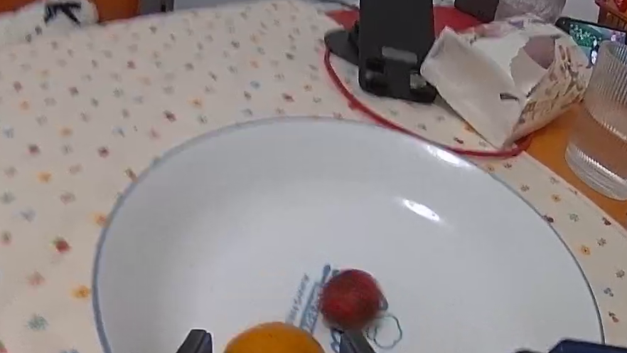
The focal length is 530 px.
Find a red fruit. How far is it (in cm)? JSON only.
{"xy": [352, 298], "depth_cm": 20.9}
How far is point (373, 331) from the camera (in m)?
0.22
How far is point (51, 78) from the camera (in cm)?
36.0
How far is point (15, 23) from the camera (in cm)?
56.1
